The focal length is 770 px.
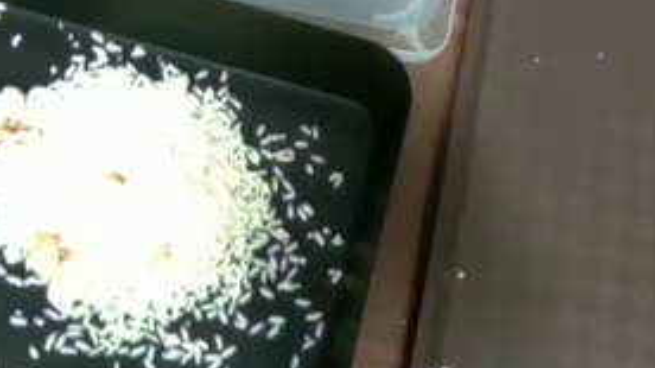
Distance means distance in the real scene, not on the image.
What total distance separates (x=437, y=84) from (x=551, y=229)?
0.300ft

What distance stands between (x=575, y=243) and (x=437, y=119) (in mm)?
90

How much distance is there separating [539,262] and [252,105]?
0.495 feet

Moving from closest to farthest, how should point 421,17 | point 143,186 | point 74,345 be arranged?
point 74,345 < point 143,186 < point 421,17

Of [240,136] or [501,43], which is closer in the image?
[240,136]

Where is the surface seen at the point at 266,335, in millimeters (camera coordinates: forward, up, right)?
(329, -62, -23)

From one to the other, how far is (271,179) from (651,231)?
18.5 centimetres

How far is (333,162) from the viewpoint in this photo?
35.9 cm

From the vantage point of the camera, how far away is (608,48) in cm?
39.9

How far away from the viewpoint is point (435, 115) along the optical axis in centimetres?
37.5

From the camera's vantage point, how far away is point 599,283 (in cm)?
34.9

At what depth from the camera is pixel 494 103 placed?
1.244ft

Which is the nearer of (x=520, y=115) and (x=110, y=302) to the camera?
(x=110, y=302)

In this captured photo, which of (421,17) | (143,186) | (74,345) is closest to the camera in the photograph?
(74,345)

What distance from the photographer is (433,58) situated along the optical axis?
0.386 m

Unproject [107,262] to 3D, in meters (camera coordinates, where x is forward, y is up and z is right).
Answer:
(0.334, -0.031, -0.085)

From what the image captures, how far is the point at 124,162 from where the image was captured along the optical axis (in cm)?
35.0

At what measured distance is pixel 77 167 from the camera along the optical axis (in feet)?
1.139

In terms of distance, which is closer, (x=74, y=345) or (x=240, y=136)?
(x=74, y=345)

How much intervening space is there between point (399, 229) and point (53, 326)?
143 mm

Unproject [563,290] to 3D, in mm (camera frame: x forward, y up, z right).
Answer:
(346, -50, 109)

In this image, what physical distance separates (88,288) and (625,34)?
293mm

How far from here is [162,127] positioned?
35.8 centimetres
